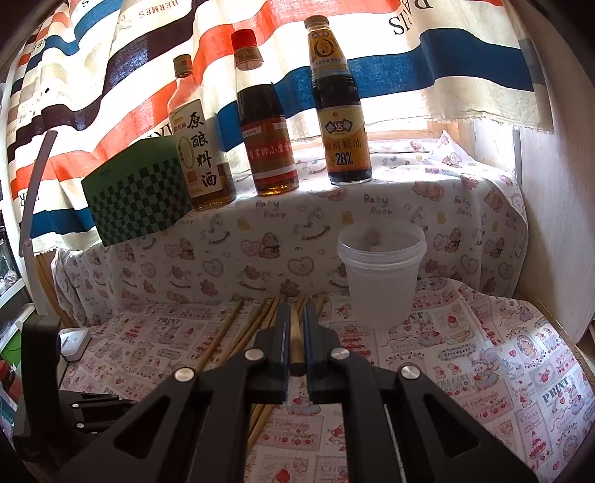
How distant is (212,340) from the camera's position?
0.271 metres

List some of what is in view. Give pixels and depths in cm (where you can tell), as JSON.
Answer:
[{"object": "clear plastic cup", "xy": [379, 275]}, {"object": "green checked box", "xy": [137, 201], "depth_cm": 25.7}]

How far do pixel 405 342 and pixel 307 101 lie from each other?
0.320 m

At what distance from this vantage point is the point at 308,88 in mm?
248

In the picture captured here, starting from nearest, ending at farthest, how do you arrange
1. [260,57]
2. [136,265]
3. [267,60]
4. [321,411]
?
[321,411] → [260,57] → [267,60] → [136,265]

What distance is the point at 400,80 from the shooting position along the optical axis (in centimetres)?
23.5

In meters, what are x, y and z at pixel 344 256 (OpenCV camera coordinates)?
(0.048, 0.006, 0.219)

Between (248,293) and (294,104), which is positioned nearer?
(294,104)

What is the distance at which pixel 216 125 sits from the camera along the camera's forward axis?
27.8 cm

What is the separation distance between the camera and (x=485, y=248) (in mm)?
264

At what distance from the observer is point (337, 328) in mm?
255

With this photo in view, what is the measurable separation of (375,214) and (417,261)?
90 mm

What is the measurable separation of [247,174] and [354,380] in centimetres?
33.9

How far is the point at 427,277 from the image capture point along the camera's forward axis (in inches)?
11.72

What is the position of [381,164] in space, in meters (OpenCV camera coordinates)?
(0.138, -0.139, 0.331)

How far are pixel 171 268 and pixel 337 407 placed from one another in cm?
31.4

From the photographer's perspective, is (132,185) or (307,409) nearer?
(307,409)

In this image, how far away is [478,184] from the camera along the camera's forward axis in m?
0.221
